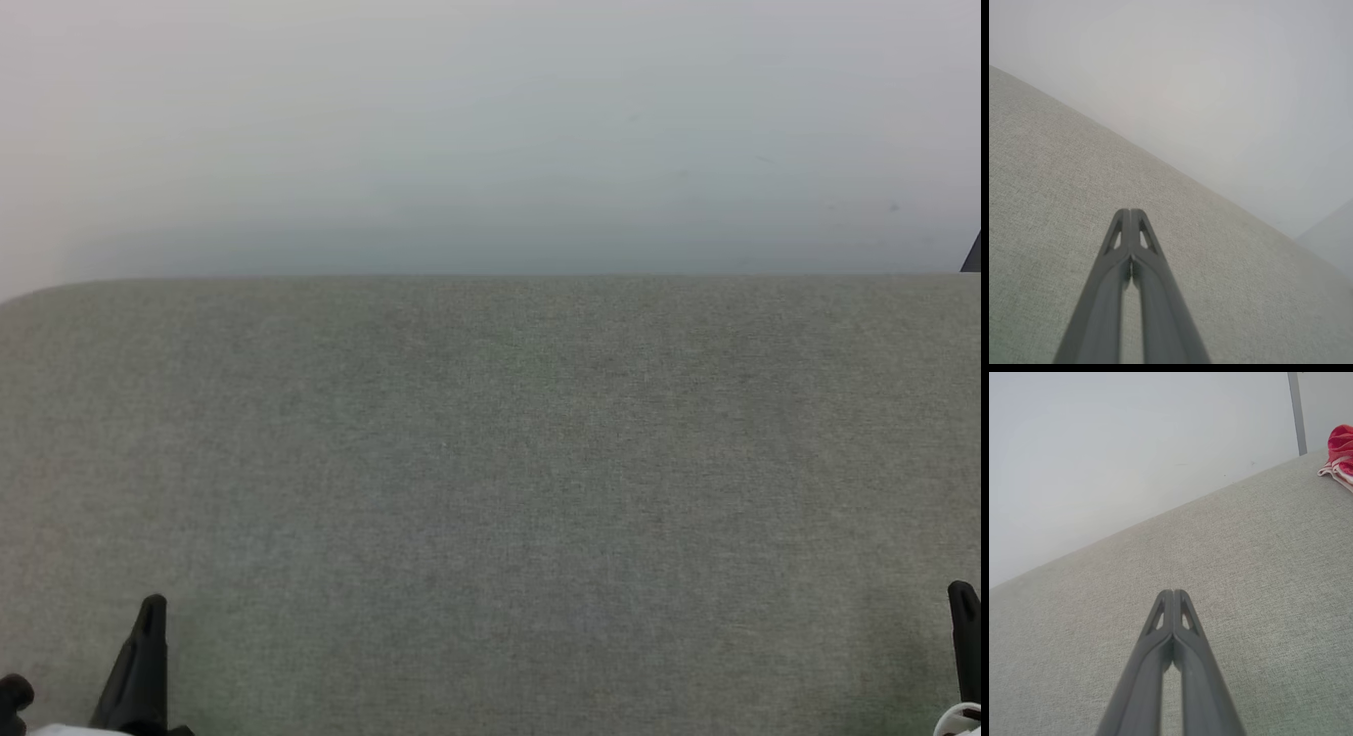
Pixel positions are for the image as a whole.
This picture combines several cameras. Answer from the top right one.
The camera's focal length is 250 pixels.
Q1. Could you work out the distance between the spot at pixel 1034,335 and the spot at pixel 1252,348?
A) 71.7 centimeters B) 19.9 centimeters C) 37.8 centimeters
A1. B

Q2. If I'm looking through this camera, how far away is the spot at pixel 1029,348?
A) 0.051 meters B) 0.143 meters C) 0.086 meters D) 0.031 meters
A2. B

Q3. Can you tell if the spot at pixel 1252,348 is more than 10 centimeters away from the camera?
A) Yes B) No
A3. A

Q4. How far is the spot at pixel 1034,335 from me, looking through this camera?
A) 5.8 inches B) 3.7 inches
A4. A

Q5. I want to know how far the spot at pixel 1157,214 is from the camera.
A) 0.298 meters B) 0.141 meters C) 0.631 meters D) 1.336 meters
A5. A

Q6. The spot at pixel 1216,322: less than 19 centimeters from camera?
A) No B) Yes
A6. A

